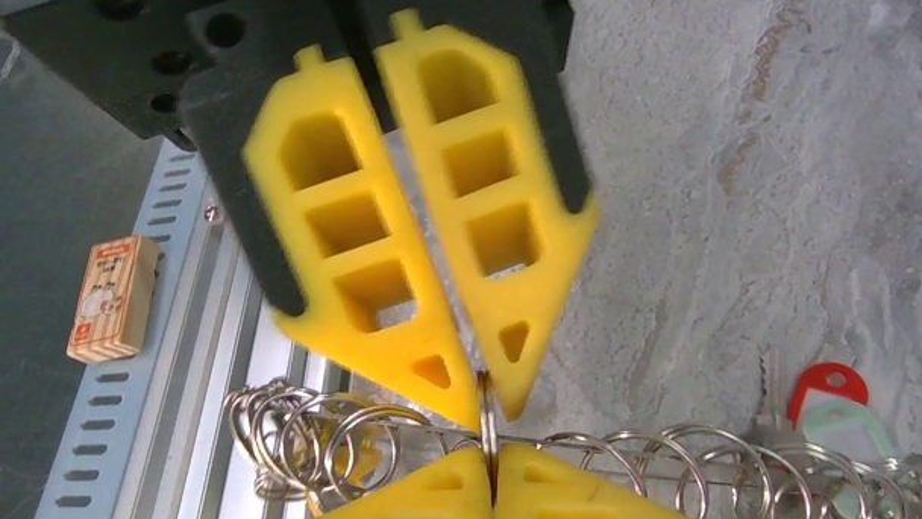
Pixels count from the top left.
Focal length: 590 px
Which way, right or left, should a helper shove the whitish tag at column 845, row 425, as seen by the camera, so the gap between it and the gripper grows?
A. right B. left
A. right
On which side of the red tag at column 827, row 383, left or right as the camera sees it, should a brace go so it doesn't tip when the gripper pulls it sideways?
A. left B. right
A. left
